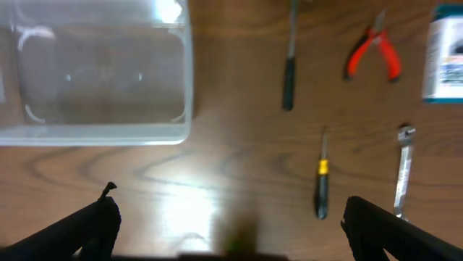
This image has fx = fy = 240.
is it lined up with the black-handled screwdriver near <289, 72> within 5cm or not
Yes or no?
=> No.
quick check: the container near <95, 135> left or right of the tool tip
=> Left.
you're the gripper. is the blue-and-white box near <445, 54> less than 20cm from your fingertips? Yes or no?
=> No.
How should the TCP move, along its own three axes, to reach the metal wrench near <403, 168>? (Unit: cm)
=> Right by 28.7cm, down by 14.8cm, forward by 25.5cm.
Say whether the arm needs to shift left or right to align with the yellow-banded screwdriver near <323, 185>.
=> Right.
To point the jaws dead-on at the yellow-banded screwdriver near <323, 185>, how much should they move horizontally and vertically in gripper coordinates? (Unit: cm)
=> Right by 15.1cm, down by 17.0cm.
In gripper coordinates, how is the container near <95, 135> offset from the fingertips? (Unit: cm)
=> Left by 22.9cm, down by 10.2cm, forward by 28.1cm.
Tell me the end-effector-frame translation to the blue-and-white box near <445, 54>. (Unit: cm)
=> Right by 31.7cm, up by 3.0cm, forward by 29.0cm.
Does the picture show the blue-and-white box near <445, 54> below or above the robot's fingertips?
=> Above.
